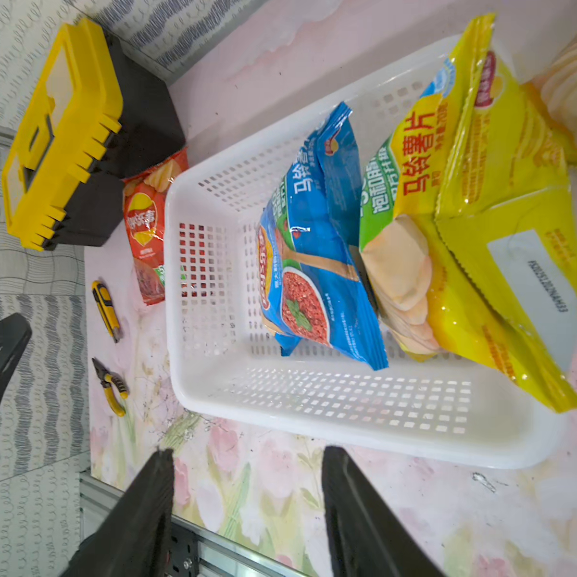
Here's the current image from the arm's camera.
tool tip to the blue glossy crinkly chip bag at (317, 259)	14 cm
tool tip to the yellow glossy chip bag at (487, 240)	15 cm
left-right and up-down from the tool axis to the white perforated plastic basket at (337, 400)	8 cm right, 14 cm down
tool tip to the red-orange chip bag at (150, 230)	43 cm
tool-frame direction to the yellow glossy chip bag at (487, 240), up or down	up
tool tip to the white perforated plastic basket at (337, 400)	22 cm
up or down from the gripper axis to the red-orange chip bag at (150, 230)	down
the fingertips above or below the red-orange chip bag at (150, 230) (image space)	below
